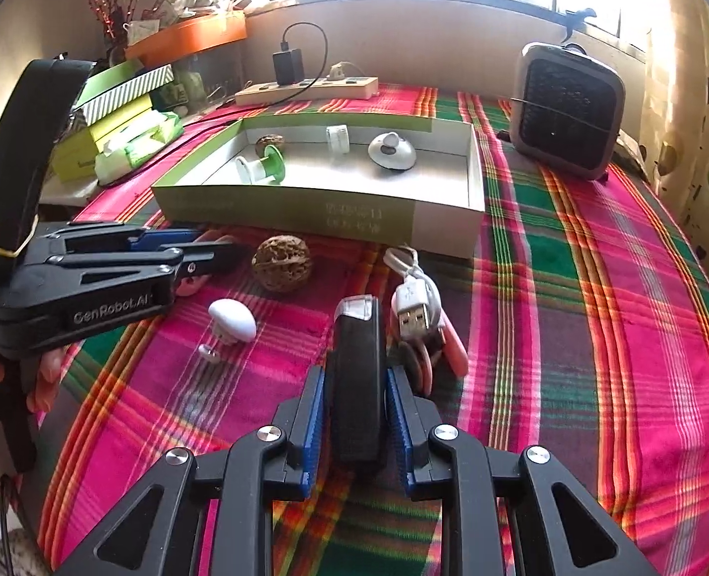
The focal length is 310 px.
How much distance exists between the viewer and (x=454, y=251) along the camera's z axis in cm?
16.9

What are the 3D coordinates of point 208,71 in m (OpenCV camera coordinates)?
(-0.309, -0.465, 0.480)

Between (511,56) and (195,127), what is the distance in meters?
0.576

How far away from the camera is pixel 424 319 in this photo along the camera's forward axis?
0.117m

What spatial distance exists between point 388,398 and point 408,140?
9.56 inches

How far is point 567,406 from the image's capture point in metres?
0.110

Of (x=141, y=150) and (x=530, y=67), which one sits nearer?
(x=530, y=67)

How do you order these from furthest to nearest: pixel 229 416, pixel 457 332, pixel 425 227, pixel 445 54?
pixel 445 54 → pixel 425 227 → pixel 457 332 → pixel 229 416

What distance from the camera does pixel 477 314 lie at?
14.8 centimetres

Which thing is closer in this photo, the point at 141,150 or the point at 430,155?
the point at 430,155

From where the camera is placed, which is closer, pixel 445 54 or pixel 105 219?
pixel 105 219

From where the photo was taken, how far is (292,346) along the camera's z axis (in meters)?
0.143

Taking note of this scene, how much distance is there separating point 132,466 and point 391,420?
12.6cm

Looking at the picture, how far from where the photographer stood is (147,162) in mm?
335

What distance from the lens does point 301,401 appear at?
0.294ft

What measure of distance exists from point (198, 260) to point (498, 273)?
0.167 metres

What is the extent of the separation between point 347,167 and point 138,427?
0.243m

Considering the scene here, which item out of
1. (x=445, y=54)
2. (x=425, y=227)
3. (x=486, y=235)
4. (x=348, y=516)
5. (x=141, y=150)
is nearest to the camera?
(x=348, y=516)

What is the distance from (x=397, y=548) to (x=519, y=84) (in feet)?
1.193

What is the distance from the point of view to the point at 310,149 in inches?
11.04

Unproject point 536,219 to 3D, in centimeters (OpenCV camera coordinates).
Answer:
(13.8, -5.3, 19.9)

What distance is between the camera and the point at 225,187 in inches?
7.03

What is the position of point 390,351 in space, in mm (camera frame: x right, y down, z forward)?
(14, 26, 121)
